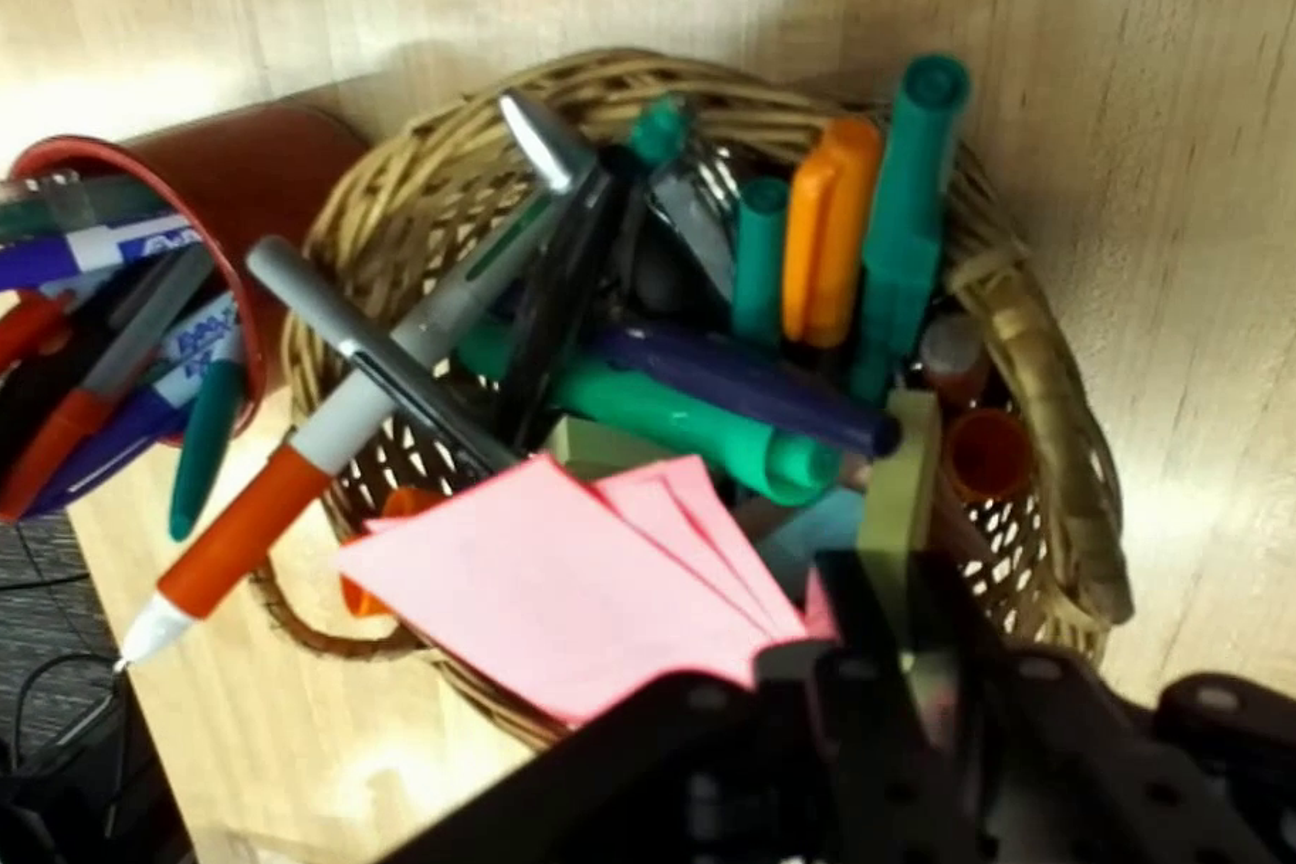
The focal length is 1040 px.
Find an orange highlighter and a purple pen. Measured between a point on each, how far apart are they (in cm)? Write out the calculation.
Orange highlighter: pixel (832, 186), depth: about 14.0 cm
Purple pen: pixel (680, 356), depth: about 18.1 cm
Gap across the image: about 2.7 cm
Depth gap = 18.1 - 14.0 = 4.1 cm
Distance = sqrt(gap across the image^2 + depth gap^2) = sqrt(2.7^2 + 4.1^2) = 4.9 cm
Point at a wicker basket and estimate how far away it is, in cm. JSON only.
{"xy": [435, 186], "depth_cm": 19.8}
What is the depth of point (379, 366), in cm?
21.3
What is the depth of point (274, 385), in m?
0.30
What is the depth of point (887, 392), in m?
0.17
